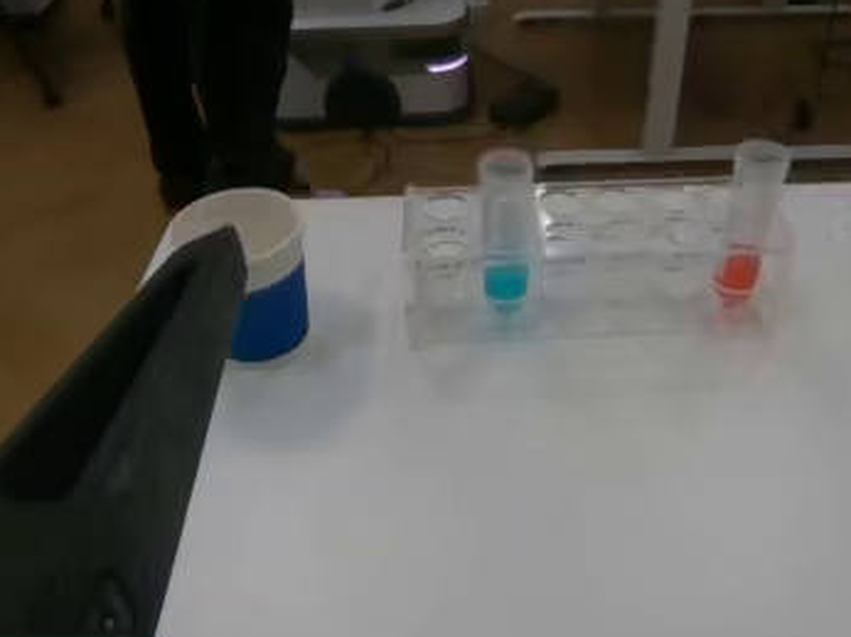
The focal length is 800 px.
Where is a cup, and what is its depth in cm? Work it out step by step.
Pixel: (257, 212)
Opposite edges: (217, 191), (295, 348)
Size in the image = √((295 - 217)² + (348 - 191)²) = 175 px
Physical size ≈ 10.7 cm
Depth = focal length · physical size / size in the image = 800 · 10.7 / 175 = 48.9 cm
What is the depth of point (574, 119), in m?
2.209
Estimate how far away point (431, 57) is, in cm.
210.4
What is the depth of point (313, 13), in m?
2.033
